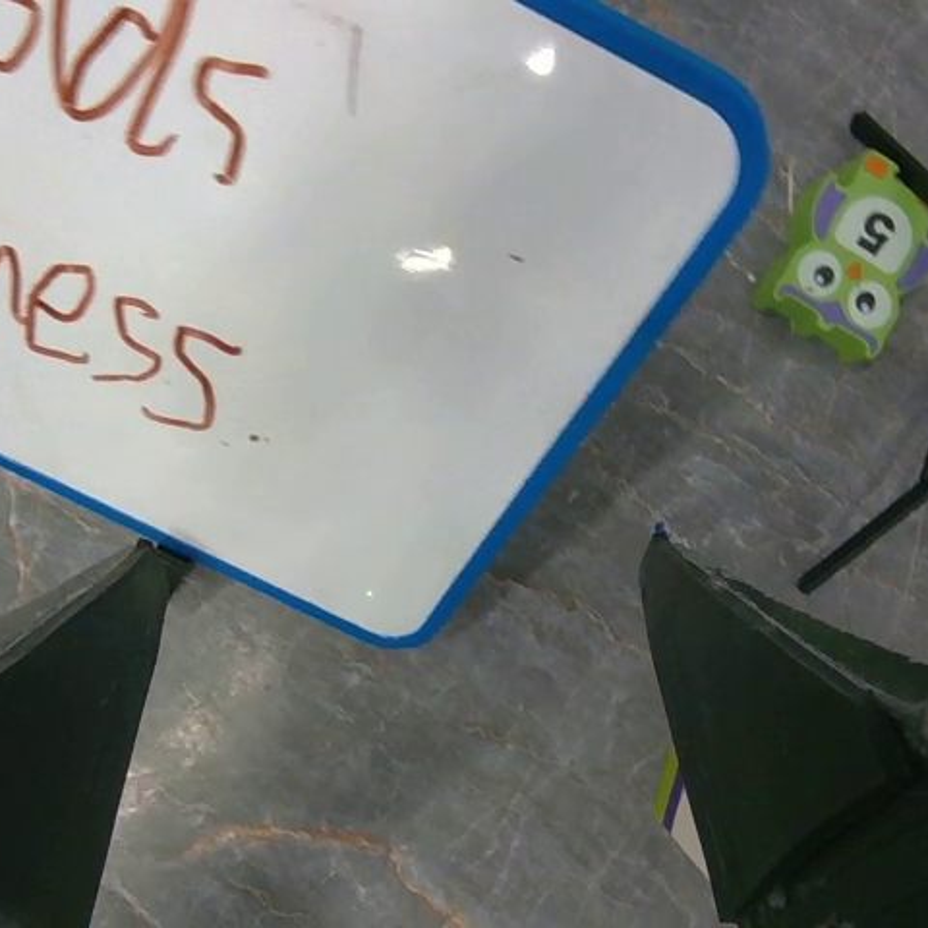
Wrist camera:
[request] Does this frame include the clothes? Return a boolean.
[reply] false
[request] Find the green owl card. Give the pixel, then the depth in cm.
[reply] x=857, y=254, 31.4 centimetres
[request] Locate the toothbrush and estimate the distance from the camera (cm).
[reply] not in the image
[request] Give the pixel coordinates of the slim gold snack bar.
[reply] not in frame
